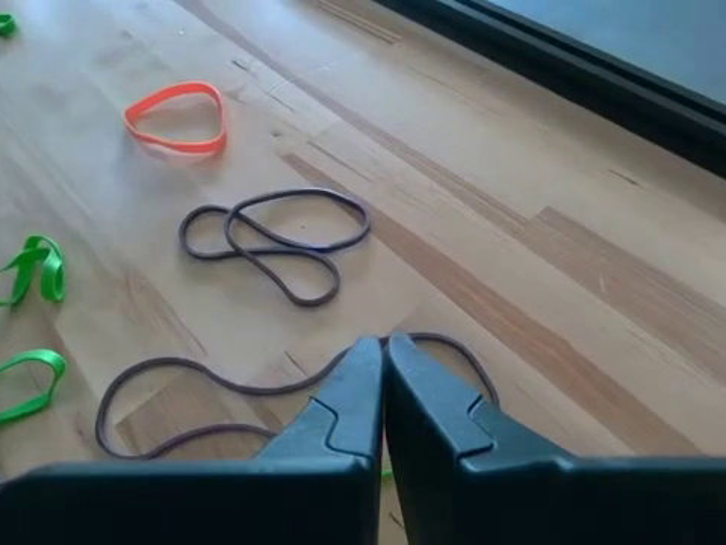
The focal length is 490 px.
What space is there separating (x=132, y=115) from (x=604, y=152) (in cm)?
26.0

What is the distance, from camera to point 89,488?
33 millimetres

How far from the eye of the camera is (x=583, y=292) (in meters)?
0.208

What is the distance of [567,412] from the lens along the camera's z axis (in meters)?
0.181

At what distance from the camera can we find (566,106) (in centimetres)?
27.0

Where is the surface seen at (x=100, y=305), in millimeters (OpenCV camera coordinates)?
(-117, 15, 213)

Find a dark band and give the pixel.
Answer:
[239,397]

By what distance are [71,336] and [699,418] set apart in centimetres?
24.7

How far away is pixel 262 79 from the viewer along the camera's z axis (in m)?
0.296

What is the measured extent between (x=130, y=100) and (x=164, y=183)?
0.080m

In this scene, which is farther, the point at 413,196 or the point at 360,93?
the point at 360,93

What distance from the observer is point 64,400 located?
0.189 m

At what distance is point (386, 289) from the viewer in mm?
212

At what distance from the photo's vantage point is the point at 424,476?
0.235 ft

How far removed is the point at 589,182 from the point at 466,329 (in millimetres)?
102

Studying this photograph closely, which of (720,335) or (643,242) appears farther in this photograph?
(643,242)

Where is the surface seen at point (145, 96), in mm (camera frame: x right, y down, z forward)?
(-133, -108, 293)

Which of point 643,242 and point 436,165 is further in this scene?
point 436,165
